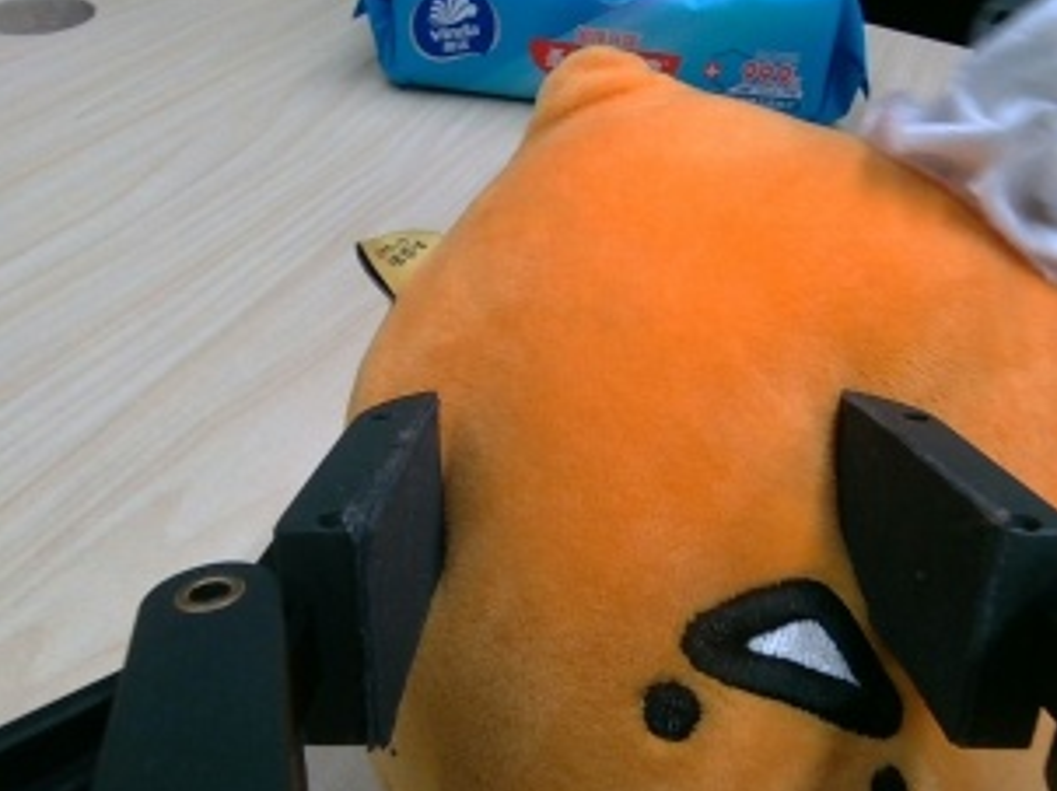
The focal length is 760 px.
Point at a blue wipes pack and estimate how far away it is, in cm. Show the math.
Location: (757, 40)
Opposite edges: (379, 50), (862, 50)
Size in the image = 862 − 379 = 483 px
Physical size ≈ 19.8 cm
Distance = focal length × physical size ÷ size in the image = 760 × 19.8 ÷ 483 = 31.2 cm
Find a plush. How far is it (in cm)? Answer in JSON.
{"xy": [708, 267], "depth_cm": 9.5}
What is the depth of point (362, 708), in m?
0.068
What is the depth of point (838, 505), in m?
0.089
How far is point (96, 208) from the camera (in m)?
0.255
